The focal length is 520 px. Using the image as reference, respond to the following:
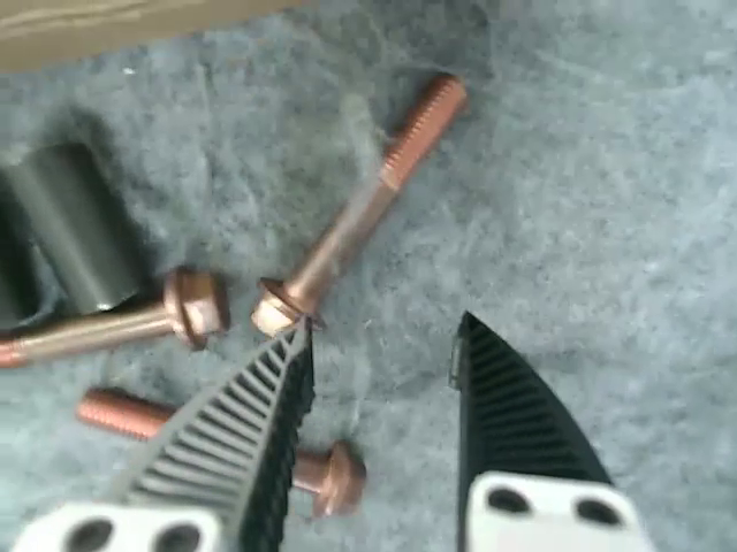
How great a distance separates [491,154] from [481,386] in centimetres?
6.4

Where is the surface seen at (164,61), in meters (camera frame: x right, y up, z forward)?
(-0.047, 0.051, 0.124)

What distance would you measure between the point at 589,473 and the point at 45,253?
12.4 centimetres

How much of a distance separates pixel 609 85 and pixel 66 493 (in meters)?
0.19

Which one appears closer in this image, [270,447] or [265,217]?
[270,447]

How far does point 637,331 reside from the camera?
0.15 m

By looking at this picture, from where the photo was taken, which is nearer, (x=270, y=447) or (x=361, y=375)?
(x=270, y=447)

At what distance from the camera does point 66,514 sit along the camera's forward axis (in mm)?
73

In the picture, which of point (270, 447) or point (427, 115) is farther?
point (427, 115)

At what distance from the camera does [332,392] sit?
0.495 ft

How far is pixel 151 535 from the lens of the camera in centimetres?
6.9

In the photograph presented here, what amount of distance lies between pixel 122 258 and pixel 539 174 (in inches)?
4.28

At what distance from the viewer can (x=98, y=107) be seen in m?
0.13

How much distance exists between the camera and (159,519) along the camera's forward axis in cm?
7.2

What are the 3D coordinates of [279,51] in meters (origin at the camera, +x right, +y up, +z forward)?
(-0.019, 0.053, 0.125)

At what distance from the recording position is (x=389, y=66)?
128 mm

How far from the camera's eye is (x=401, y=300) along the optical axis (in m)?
0.14

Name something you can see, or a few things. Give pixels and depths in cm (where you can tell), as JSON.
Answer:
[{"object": "black sleeve", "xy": [70, 229], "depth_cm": 12.1}, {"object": "box wall", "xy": [115, 17]}, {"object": "long copper bolt", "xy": [363, 208], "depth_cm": 13.4}]
